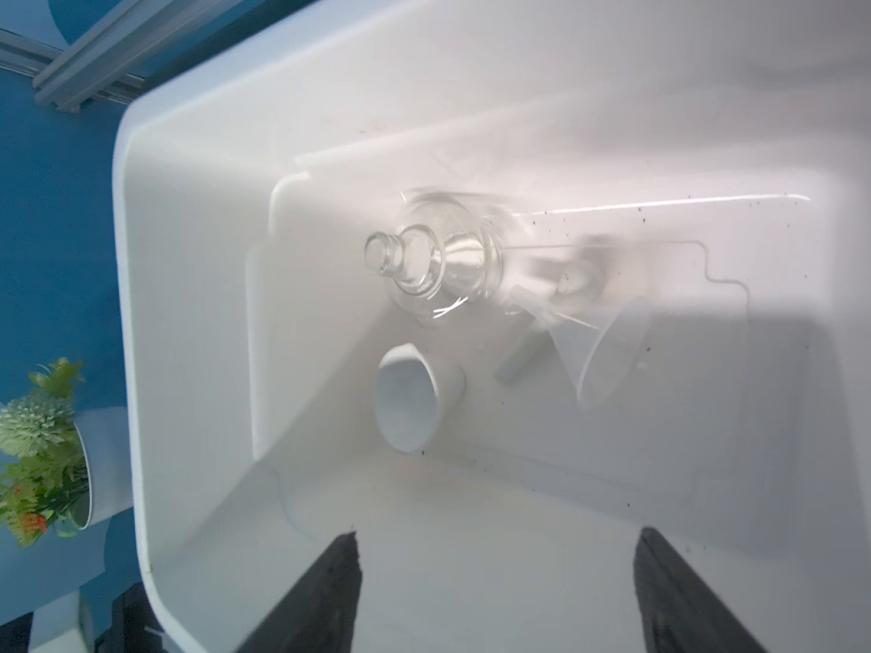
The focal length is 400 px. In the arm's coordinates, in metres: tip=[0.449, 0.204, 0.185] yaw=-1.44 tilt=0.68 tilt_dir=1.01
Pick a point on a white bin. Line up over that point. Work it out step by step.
White bin: pixel (325, 116)
Going straight down, the gripper lands at: (633, 400)
Gap right in the image ~ -0.085 m
Gap up in the image ~ 0.121 m
Image right, in the arm's axes = (cos(yaw), sin(yaw)) = (cos(-1.44), sin(-1.44)) = (0.130, -0.991)
Image up, in the arm's axes = (-sin(yaw), cos(yaw)) = (0.991, 0.130)
Move = gap right * image right + gap up * image up = -0.085 * (0.130, -0.991) + 0.121 * (0.991, 0.130) = (0.109, 0.100) m
New position = tip + move = (0.449, 0.204) + (0.109, 0.100) = (0.558, 0.304) m
Distance to move = sqrt(0.109**2 + 0.100**2) = 0.148 m
Already lined up (within 0.02 m)? 0.148 >= 0.02, so no
